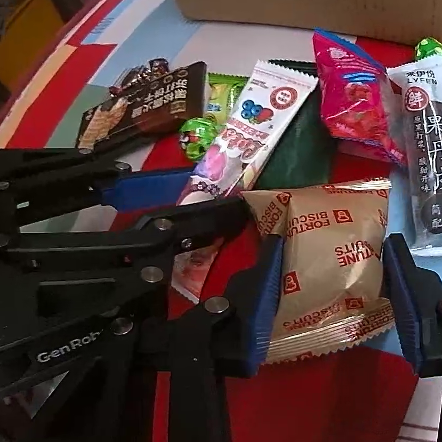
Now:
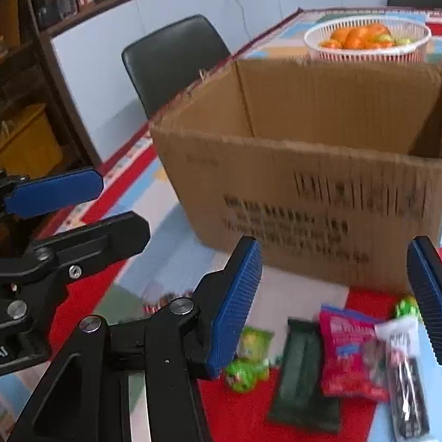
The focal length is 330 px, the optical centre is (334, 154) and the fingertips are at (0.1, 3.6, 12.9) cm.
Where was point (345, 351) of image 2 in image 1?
[353, 79]
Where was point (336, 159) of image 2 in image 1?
out of view
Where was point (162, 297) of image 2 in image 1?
[134, 77]
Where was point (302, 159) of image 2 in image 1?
out of view
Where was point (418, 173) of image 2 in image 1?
out of view
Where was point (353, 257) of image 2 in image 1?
out of view
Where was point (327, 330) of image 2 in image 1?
[327, 55]
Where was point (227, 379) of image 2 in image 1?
[182, 141]
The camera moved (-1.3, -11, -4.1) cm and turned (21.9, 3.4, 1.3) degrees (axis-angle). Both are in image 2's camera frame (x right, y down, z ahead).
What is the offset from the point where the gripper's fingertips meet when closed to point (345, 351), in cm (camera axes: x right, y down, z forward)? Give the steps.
In image 1: (353, 79)
Lens distortion: too large to triangulate
Estimated depth ~ 19.5 cm
Right of the camera ~ 0.8 cm
Down from the camera ~ 13.4 cm
Offset = (right, down, depth) - fingertips = (0.8, 13.4, 19.5) - (0.1, 3.6, 12.9) = (0.7, 9.8, 6.6) cm
Would closing now pinch that exact spot? no
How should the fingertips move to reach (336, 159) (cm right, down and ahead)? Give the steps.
In image 1: out of view, so can't triangulate
Estimated depth ~ 18.3 cm
Right of the camera = (x - centre x) * depth / focal length = (336 - 334) * 18.3 / 330 = 0.1 cm
Down from the camera = (y - centre y) * depth / focal length = (159 - 154) * 18.3 / 330 = 0.3 cm
Offset = (right, down, depth) - fingertips = (0.1, 0.3, 18.3) - (0.1, 3.6, 12.9) = (0.0, -3.3, 5.4) cm
Would closing now pinch that exact spot? no
